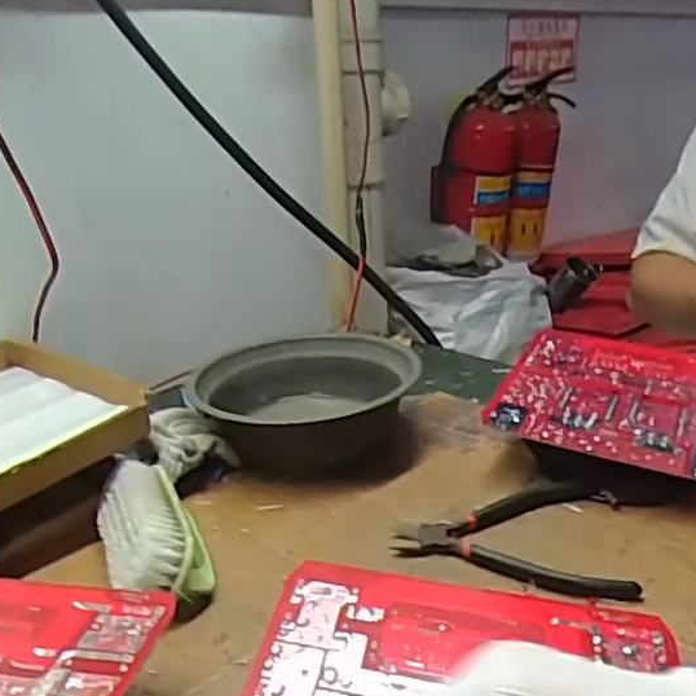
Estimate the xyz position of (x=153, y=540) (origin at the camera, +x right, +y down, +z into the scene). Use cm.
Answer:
(-11.1, 11.0, 43.4)

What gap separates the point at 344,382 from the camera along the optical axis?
693mm

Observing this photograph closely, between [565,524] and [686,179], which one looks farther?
[686,179]

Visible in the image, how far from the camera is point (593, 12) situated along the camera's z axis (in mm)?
1681

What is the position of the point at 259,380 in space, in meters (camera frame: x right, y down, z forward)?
(-0.081, 0.030, 0.691)

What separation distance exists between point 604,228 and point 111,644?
2018 mm

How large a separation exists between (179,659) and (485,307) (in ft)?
2.888

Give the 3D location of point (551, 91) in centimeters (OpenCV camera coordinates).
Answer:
(38.2, -48.1, 142.1)

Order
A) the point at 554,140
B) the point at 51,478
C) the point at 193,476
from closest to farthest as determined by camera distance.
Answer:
the point at 51,478
the point at 193,476
the point at 554,140

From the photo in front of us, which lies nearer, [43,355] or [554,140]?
[43,355]

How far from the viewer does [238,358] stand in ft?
2.259

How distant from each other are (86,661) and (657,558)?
1.113 feet

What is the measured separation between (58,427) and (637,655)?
40.8 centimetres

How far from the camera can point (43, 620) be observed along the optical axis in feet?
1.222

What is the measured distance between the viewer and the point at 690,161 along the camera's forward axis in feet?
2.862

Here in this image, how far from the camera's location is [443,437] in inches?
24.99

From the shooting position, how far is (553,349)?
0.665 metres

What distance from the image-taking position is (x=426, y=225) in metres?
1.438

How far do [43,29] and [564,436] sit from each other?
1.747 feet

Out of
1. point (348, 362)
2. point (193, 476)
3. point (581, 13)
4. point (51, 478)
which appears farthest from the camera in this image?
point (581, 13)

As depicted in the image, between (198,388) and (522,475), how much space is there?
0.264m

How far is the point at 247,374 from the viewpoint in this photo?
0.687 metres

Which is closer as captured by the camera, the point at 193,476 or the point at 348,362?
the point at 193,476
